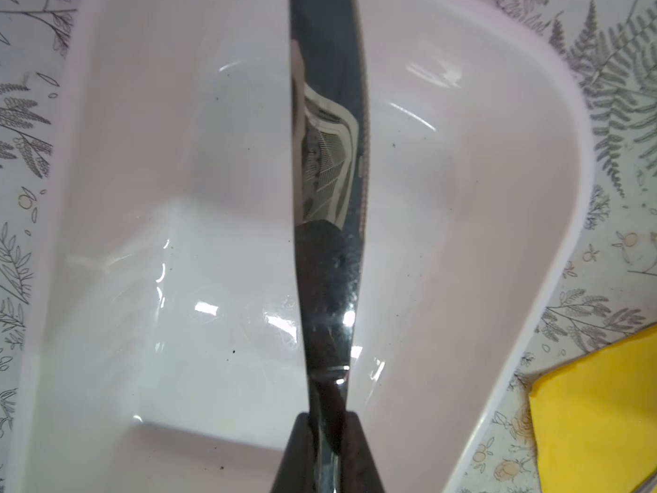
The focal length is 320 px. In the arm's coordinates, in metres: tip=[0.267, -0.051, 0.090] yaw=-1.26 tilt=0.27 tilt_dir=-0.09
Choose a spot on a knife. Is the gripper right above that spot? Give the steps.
Knife: at (327, 480)
Going straight down, the gripper lands at: (308, 310)
Gap right in the picture ≈ -0.002 m
Gap up in the picture ≈ -0.005 m
Picture right, in the arm's axes = (cos(yaw), sin(yaw)) = (cos(-1.26), sin(-1.26)) = (0.306, -0.952)
Picture up, in the arm's axes = (-sin(yaw), cos(yaw)) = (0.952, 0.306)
Move = gap right · picture right + gap up · picture up = -0.002 · (0.306, -0.952) + (-0.005) · (0.952, 0.306) = (-0.005, 0.000) m
New position = tip + move = (0.267, -0.051) + (-0.005, 0.000) = (0.262, -0.051) m
Distance to move = √((-0.005)² + 0.000²) = 0.005 m
Lined up (within 0.02 m)? 0.005 < 0.02, so yes
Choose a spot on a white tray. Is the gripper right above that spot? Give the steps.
White tray: at (163, 392)
Going straight down, the gripper lands at: (308, 310)
Gap right in the picture ≈ -0.081 m
Gap up in the picture ≈ -0.041 m
Picture right, in the arm's axes = (cos(yaw), sin(yaw)) = (cos(-1.26), sin(-1.26)) = (0.306, -0.952)
Picture up, in the arm's axes = (-sin(yaw), cos(yaw)) = (0.952, 0.306)
Move = gap right · picture right + gap up · picture up = -0.081 · (0.306, -0.952) + (-0.041) · (0.952, 0.306) = (-0.064, 0.065) m
New position = tip + move = (0.267, -0.051) + (-0.064, 0.065) = (0.203, 0.014) m
Distance to move = √((-0.064)² + 0.065²) = 0.091 m
Lined up (within 0.02 m)? 0.091 ≥ 0.02, so no
